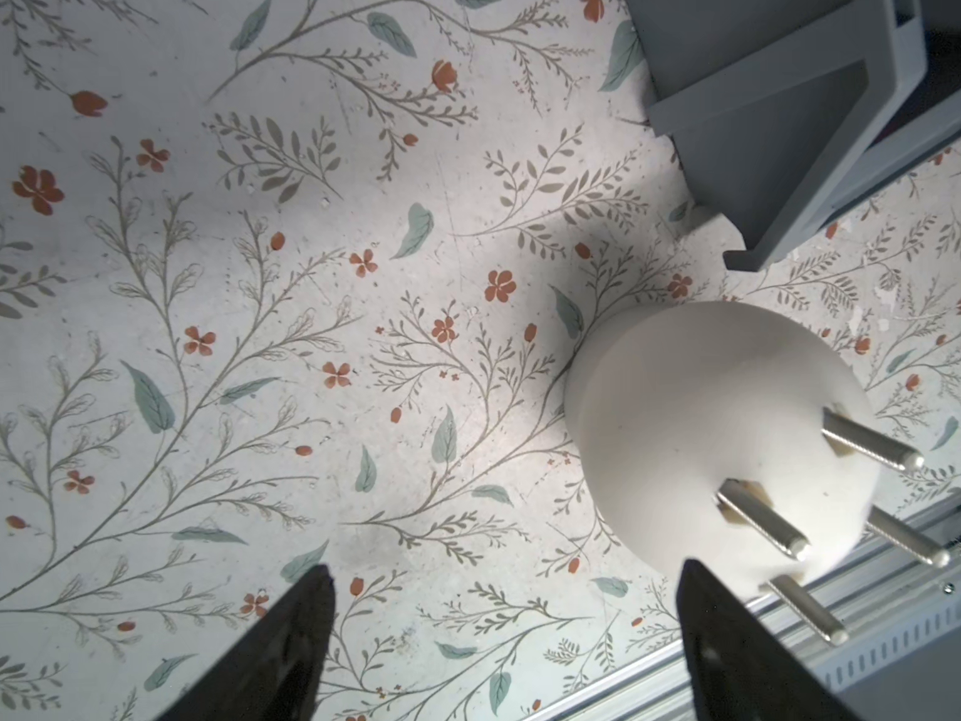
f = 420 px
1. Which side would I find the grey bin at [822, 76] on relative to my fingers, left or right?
right
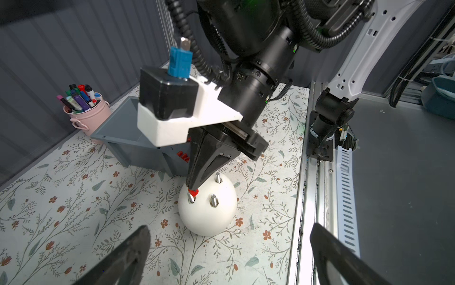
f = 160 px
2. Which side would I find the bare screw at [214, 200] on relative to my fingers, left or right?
left
